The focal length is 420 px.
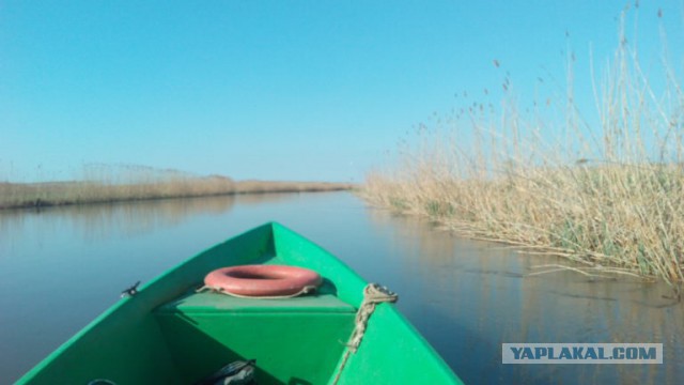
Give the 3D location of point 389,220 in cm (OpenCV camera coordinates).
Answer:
(102, 61, 911)

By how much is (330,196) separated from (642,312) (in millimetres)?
26698

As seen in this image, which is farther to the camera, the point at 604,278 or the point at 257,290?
the point at 604,278

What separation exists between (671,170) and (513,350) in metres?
2.20

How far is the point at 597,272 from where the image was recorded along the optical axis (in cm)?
361

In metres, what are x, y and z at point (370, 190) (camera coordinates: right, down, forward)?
(1.19, -0.07, 17.70)

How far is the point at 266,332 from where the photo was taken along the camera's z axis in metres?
1.73

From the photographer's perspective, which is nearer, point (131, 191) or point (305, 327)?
point (305, 327)

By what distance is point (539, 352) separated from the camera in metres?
2.08

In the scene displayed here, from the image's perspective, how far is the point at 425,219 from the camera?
8.98 m

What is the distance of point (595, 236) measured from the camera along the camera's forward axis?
3.94 metres

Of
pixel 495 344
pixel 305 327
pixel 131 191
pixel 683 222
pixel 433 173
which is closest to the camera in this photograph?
pixel 305 327

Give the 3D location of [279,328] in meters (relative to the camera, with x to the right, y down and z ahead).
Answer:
(-0.25, 0.55, 1.71)

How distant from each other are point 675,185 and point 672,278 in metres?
0.68

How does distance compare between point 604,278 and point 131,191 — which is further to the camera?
point 131,191

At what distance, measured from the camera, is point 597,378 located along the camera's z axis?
70.6 inches

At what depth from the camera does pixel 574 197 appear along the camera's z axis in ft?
13.4

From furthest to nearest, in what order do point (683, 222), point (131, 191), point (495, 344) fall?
point (131, 191)
point (683, 222)
point (495, 344)

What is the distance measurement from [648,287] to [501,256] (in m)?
1.68

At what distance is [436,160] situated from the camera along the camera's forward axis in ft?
27.2

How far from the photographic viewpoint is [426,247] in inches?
212

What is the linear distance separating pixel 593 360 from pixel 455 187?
18.9 feet

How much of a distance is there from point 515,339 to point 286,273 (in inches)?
50.0
